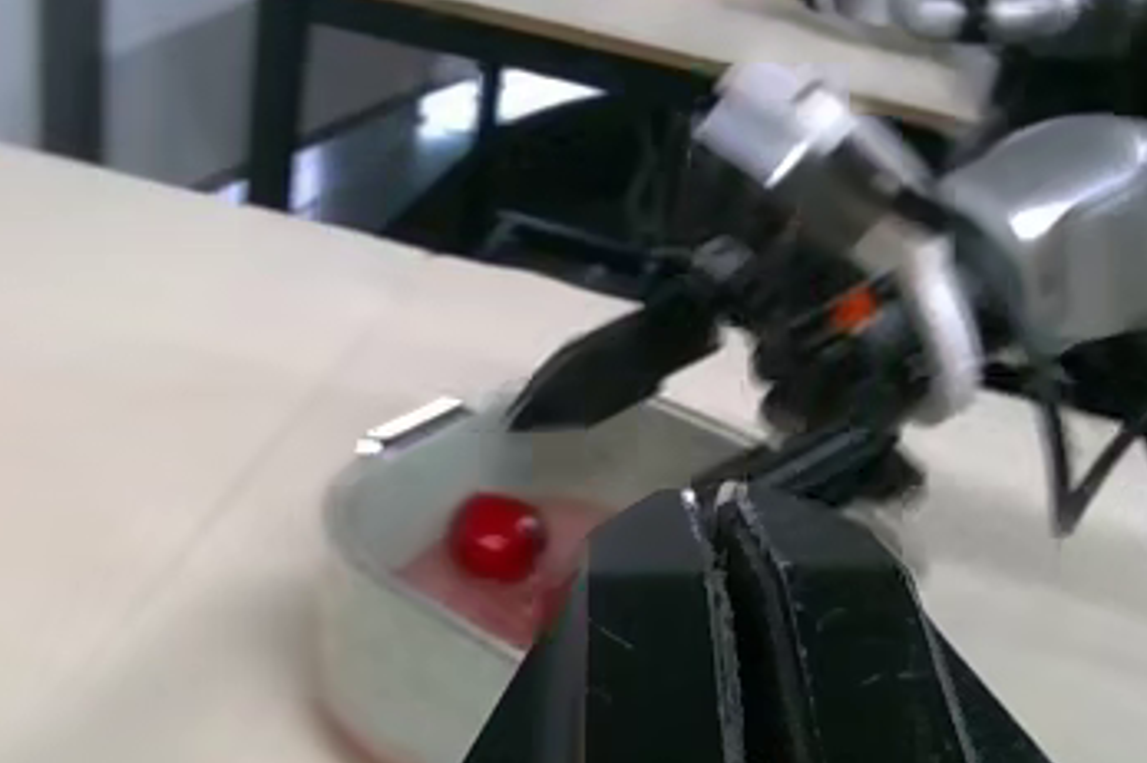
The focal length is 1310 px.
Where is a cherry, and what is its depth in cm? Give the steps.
Location: (500, 533)
Opposite edges: (449, 526), (542, 549)
Size in pixels = √((542 − 449)² + (549 − 526)²) = 96 px
Real size ≈ 2.9 cm
Depth = focal length × real size / size in pixels = 1310 × 2.9 / 96 = 39.6 cm
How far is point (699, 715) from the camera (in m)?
0.067
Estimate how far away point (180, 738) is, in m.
0.373
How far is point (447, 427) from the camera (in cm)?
39.1
